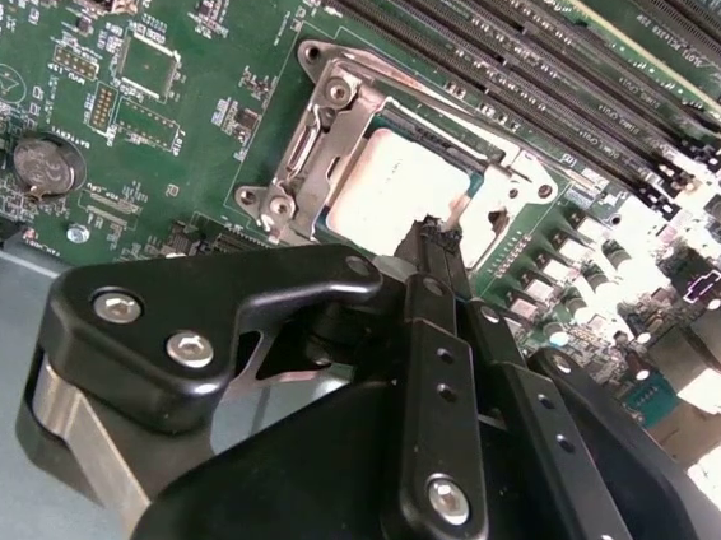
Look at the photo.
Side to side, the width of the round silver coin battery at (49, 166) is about 2.4 centimeters.
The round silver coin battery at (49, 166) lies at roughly 17.3 centimeters from the camera.
